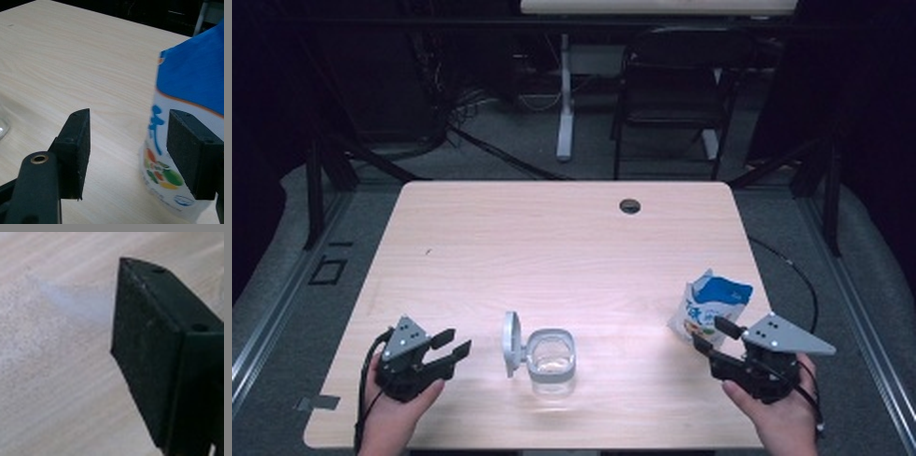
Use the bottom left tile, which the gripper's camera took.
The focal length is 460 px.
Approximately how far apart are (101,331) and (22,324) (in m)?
0.035

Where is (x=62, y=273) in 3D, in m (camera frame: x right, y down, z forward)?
(-0.024, -0.034, 0.220)

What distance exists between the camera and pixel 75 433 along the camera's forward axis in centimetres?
18.2

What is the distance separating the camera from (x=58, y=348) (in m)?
0.199

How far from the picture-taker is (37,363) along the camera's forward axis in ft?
0.632

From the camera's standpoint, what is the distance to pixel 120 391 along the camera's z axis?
0.643 feet

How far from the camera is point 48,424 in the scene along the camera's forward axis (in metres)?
0.181

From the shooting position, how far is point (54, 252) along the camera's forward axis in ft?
0.738

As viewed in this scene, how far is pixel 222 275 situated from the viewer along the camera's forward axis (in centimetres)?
23.7

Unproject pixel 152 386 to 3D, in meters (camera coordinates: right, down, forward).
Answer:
(0.007, 0.008, 0.095)

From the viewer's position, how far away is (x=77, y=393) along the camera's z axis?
0.190 meters

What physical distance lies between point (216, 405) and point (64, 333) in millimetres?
124

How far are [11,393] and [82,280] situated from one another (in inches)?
2.65

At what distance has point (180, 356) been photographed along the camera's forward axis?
0.085 meters

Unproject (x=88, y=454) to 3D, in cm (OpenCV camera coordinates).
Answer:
(-1.0, 4.1, 17.9)
